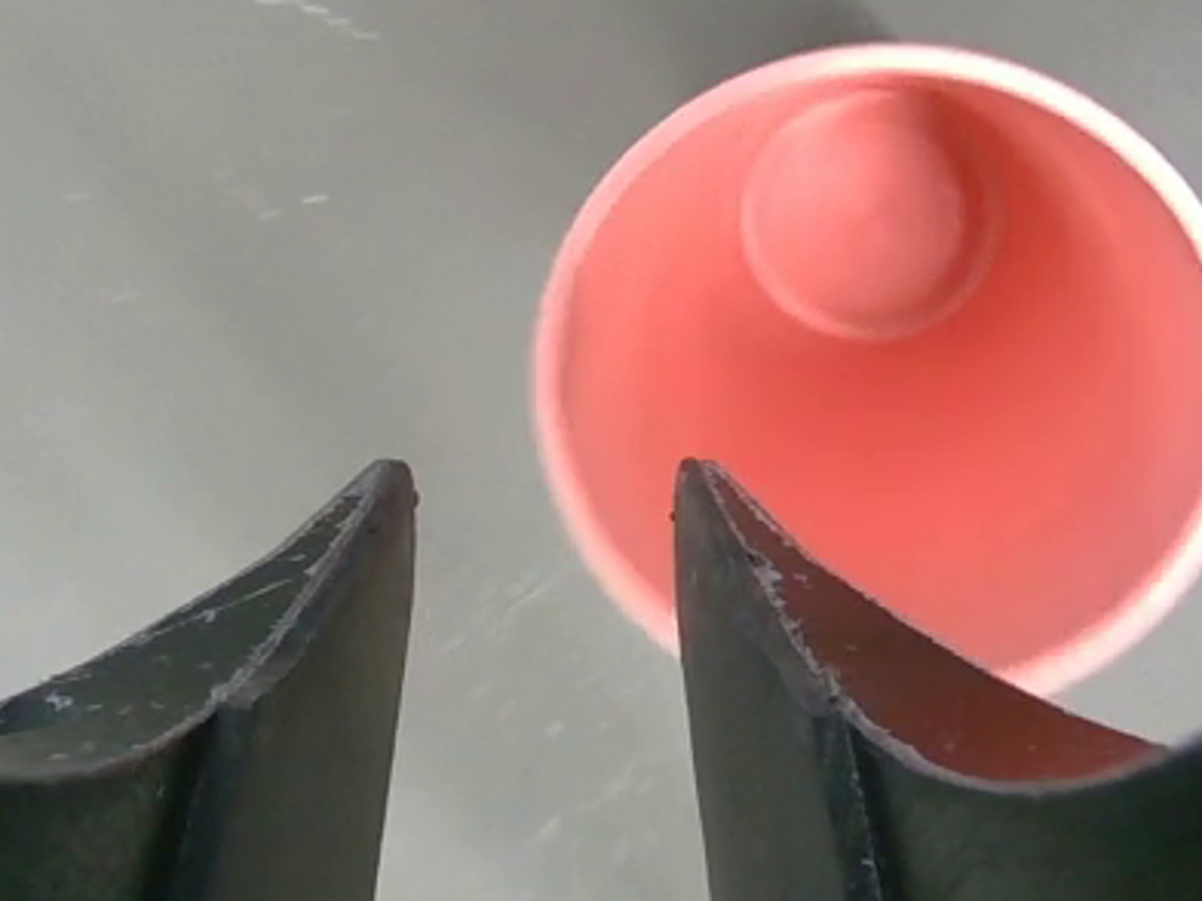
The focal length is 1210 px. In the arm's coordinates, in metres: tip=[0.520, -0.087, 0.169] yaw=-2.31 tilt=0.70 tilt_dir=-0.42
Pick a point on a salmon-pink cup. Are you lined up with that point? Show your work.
Salmon-pink cup: pixel (890, 280)
Spot straight below the gripper: (596, 422)
Offset right in the picture: about 0.041 m
Offset up in the picture: about 0.005 m
Picture right, in the arm's axes = (cos(yaw), sin(yaw)) = (cos(-2.31), sin(-2.31)) = (-0.674, -0.739)
Picture up, in the arm's axes = (-sin(yaw), cos(yaw)) = (0.739, -0.674)
Move = offset right * picture right + offset up * picture up = 0.041 * (-0.674, -0.739) + 0.005 * (0.739, -0.674) = (-0.024, -0.034) m
Goal = tip + move = (0.520, -0.087) + (-0.024, -0.034) = (0.496, -0.121) m
Length of the move = sqrt((-0.024)^2 + (-0.034)^2) = 0.042 m
Lined up (within 0.02 m)? 0.042 >= 0.02, so no
